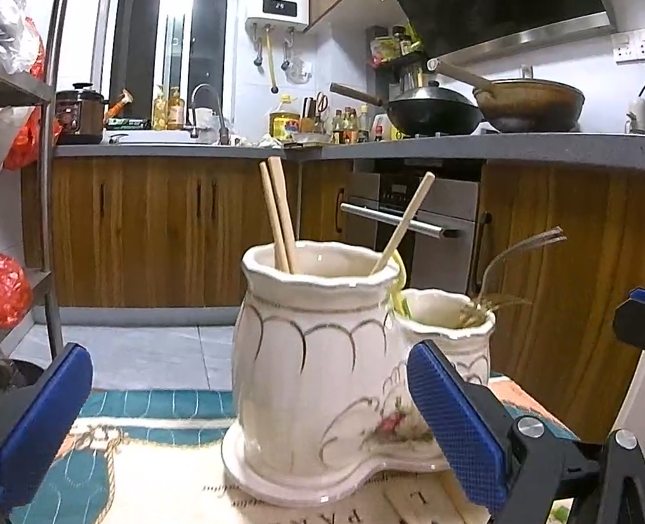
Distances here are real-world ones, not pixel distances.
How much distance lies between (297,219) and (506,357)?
3.922 ft

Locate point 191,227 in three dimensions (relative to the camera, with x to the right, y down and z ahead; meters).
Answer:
(-0.536, -0.140, 1.540)

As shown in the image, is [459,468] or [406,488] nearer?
[459,468]

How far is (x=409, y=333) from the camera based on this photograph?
0.220 metres

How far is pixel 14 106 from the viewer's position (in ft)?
2.064

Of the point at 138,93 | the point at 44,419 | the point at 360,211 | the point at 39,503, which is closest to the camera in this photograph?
the point at 44,419

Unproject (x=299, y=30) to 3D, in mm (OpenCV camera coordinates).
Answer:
(-78, -1318, 1970)

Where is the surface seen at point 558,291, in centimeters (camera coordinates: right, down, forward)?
(37.5, 5.1, 53.4)

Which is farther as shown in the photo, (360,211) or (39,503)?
(360,211)

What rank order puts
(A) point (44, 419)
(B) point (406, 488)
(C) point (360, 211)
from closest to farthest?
(A) point (44, 419)
(B) point (406, 488)
(C) point (360, 211)

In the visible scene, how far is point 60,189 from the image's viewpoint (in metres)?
1.294

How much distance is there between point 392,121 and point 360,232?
1.364ft

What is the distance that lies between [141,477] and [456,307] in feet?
0.800

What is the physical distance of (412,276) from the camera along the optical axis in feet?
3.033

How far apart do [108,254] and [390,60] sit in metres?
1.549

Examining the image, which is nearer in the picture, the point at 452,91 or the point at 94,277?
the point at 452,91

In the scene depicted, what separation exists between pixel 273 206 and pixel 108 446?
20.2 centimetres

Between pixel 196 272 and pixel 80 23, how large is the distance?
57.20 inches

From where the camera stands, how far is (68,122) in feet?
4.309

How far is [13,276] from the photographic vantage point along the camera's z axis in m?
0.518

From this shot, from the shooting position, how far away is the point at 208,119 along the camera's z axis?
1869mm

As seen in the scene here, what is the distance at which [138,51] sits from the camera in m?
1.837

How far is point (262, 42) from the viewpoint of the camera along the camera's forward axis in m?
1.944
